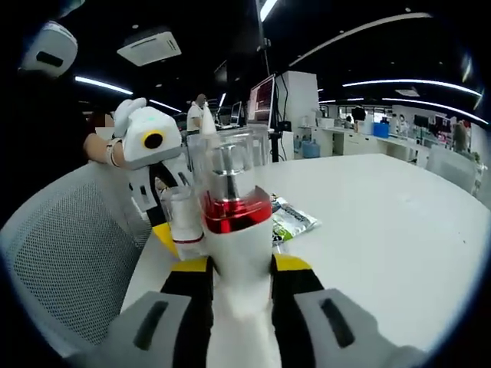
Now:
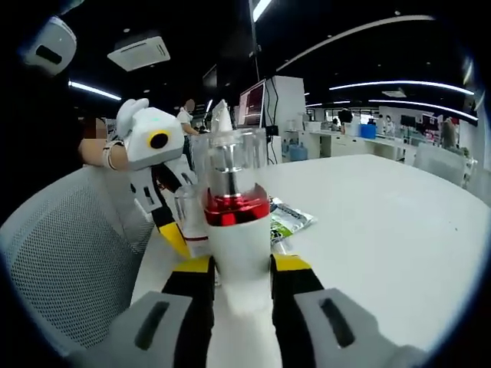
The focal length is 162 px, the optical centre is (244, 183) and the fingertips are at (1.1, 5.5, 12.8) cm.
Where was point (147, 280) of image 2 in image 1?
[146, 277]
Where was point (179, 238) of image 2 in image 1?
[171, 239]
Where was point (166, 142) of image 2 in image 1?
[161, 143]
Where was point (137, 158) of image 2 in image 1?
[133, 158]
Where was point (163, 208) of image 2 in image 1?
[158, 207]
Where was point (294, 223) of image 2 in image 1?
[297, 226]
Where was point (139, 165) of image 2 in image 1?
[136, 164]
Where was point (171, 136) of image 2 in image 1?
[166, 136]
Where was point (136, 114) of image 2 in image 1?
[132, 114]
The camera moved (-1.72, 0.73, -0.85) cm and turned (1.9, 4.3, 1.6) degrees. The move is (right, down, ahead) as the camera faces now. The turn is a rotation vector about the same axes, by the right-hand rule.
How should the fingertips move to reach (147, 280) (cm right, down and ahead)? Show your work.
Same point in image 1: (146, 277)
Lens distortion: too large to triangulate
Depth ≈ 15.9 cm
Right of the camera ≈ -12.9 cm
Down from the camera ≈ 13.1 cm
Offset = (right, down, depth) - fingertips = (-12.9, 13.1, 15.9) - (1.1, 5.5, 12.8) = (-14.0, 7.6, 3.1) cm
If I closed now, would that point be between the fingertips? no
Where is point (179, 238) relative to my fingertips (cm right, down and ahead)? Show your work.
Same point in image 1: (171, 239)
Lens distortion: large, but it mostly cancels out here
Without the rotation = (171, 239) rotated by (-1.9, -4.3, -1.6) degrees = (157, 250)
Disparity in x = 157 - 179 = -22 px
Pixels from centre = 157 - 244 = -87 px
Depth = (focal length * move right - pixels from centre * move ahead) / disparity = (162 * (-1.72) - (-87) * (-0.85)) / (-22) = (-278.64 - 73.95) / (-22) = -352.59 / (-22) = 16.0 cm
Right of the camera ≈ -7.1 cm
Down from the camera ≈ 6.0 cm
Offset = (right, down, depth) - fingertips = (-7.1, 6.0, 16.0) - (1.1, 5.5, 12.8) = (-8.2, 0.5, 3.2) cm
If I closed now, would that point be between the fingertips? no
